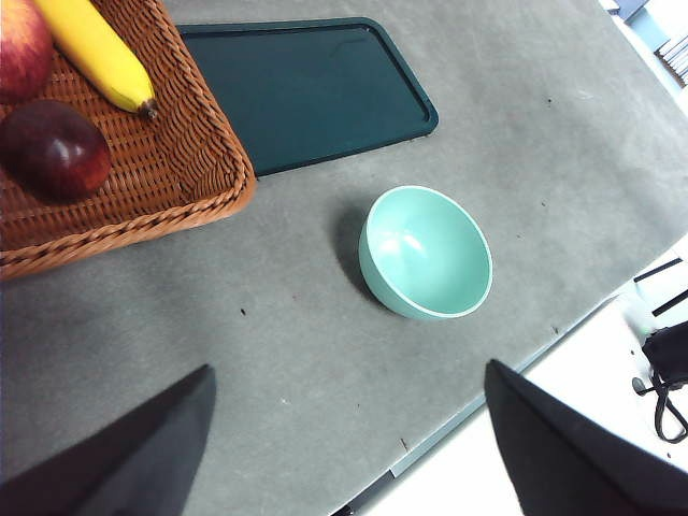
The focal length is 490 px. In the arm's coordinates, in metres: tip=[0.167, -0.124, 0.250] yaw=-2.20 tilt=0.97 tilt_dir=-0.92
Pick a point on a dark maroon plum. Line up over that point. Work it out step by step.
Dark maroon plum: at (54, 151)
Spot straight below the gripper: (214, 488)
Error right in the picture ≈ -0.129 m
Error up in the picture ≈ 0.168 m
Picture right, in the arm's axes = (cos(yaw), sin(yaw)) = (cos(-2.20), sin(-2.20)) = (-0.589, -0.808)
Picture up, in the arm's axes = (-sin(yaw), cos(yaw)) = (0.808, -0.589)
Move = error right × picture right + error up × picture up = -0.129 × (-0.589, -0.808) + 0.168 × (0.808, -0.589) = (0.212, 0.005) m
Target = tip + move = (0.167, -0.124) + (0.212, 0.005) = (0.379, -0.119) m
Length of the move = √(0.212² + 0.005²) = 0.212 m
Lined up already (within 0.02 m)? 0.212 ≥ 0.02, so no
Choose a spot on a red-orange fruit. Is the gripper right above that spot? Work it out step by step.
Red-orange fruit: at (22, 48)
Spot straight below the gripper: (214, 488)
Error right in the picture ≈ -0.166 m
Error up in the picture ≈ 0.234 m
Picture right, in the arm's axes = (cos(yaw), sin(yaw)) = (cos(-2.20), sin(-2.20)) = (-0.589, -0.808)
Picture up, in the arm's axes = (-sin(yaw), cos(yaw)) = (0.808, -0.589)
Move = error right × picture right + error up × picture up = -0.166 × (-0.589, -0.808) + 0.234 × (0.808, -0.589) = (0.287, -0.004) m
Target = tip + move = (0.167, -0.124) + (0.287, -0.004) = (0.454, -0.128) m
Length of the move = √(0.287² + (-0.004)²) = 0.287 m
Lined up (within 0.02 m)? 0.287 ≥ 0.02, so no
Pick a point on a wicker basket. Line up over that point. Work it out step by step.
Wicker basket: at (172, 161)
Spot straight below the gripper: (214, 488)
Error right in the picture ≈ -0.069 m
Error up in the picture ≈ 0.223 m
Picture right, in the arm's axes = (cos(yaw), sin(yaw)) = (cos(-2.20), sin(-2.20)) = (-0.589, -0.808)
Picture up, in the arm's axes = (-sin(yaw), cos(yaw)) = (0.808, -0.589)
Move = error right × picture right + error up × picture up = -0.069 × (-0.589, -0.808) + 0.223 × (0.808, -0.589) = (0.221, -0.076) m
Target = tip + move = (0.167, -0.124) + (0.221, -0.076) = (0.388, -0.200) m
Length of the move = √(0.221² + (-0.076)²) = 0.234 m
Lined up already (within 0.02 m)? 0.234 ≥ 0.02, so no
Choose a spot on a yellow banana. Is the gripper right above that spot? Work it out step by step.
Yellow banana: at (97, 48)
Spot straight below the gripper: (214, 488)
Error right in the picture ≈ -0.132 m
Error up in the picture ≈ 0.273 m
Picture right, in the arm's axes = (cos(yaw), sin(yaw)) = (cos(-2.20), sin(-2.20)) = (-0.589, -0.808)
Picture up, in the arm's axes = (-sin(yaw), cos(yaw)) = (0.808, -0.589)
Move = error right × picture right + error up × picture up = -0.132 × (-0.589, -0.808) + 0.273 × (0.808, -0.589) = (0.298, -0.054) m
Target = tip + move = (0.167, -0.124) + (0.298, -0.054) = (0.465, -0.178) m
Length of the move = √(0.298² + (-0.054)²) = 0.303 m
Lined up (within 0.02 m)? 0.303 ≥ 0.02, so no
